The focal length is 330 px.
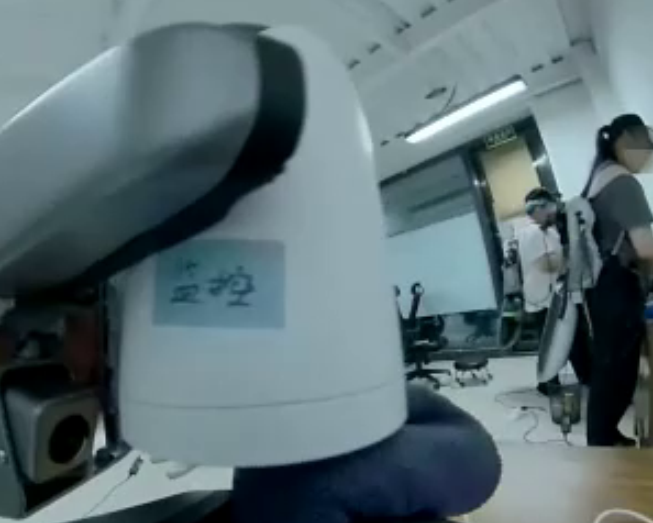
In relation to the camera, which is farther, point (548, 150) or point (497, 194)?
point (497, 194)

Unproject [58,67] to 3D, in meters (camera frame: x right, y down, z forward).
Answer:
(-1.794, -1.490, 1.818)

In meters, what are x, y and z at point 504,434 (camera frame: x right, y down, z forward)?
(1.160, 1.025, 1.819)

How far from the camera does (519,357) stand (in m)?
3.505

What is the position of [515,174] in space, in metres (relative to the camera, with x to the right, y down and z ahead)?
(2.155, -1.043, 3.690)

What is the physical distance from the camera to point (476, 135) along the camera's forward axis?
12.948ft

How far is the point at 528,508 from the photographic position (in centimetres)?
26.8

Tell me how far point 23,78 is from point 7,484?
2989 millimetres

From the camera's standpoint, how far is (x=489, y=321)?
3921mm

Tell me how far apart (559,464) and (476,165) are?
4213mm

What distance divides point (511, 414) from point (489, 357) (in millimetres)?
1835

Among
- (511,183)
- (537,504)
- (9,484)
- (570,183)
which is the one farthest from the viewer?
(511,183)

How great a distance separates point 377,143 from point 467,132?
1078 millimetres

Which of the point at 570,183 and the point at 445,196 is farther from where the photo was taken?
the point at 445,196

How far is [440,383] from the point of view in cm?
309.7

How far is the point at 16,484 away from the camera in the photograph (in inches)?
2.26

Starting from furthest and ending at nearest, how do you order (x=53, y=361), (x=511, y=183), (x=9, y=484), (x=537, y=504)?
1. (x=511, y=183)
2. (x=537, y=504)
3. (x=53, y=361)
4. (x=9, y=484)

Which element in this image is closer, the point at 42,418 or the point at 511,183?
the point at 42,418

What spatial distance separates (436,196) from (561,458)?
170.29 inches

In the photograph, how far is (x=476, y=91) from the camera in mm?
3416

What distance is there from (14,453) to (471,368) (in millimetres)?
3334

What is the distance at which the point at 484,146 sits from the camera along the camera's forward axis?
3.909 m

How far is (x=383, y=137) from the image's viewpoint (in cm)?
407.0
